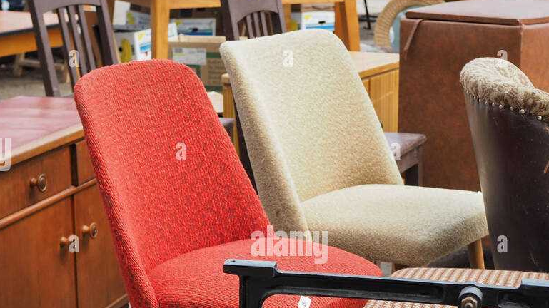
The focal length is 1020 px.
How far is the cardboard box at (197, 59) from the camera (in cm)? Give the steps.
Opposite edges: (208, 35), (208, 90)
True span ≈ 24.9 cm
Apparent span = 90 - 35 = 55 px
Distance = focal length · true span / apparent span = 1020 · 24.9 / 55 = 461.8 cm
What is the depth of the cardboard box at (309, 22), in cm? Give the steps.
Opposite edges: (291, 20), (335, 21)
True span ≈ 22.3 cm
Apparent span = √((335 - 291)² + (21 - 20)²) = 44 px
Distance = focal length · true span / apparent span = 1020 · 22.3 / 44 = 517.0 cm
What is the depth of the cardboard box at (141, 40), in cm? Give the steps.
Opposite edges: (115, 41), (177, 36)
True span ≈ 29.9 cm
Apparent span = √((177 - 115)² + (41 - 36)²) = 62 px
Distance = focal length · true span / apparent span = 1020 · 29.9 / 62 = 491.9 cm
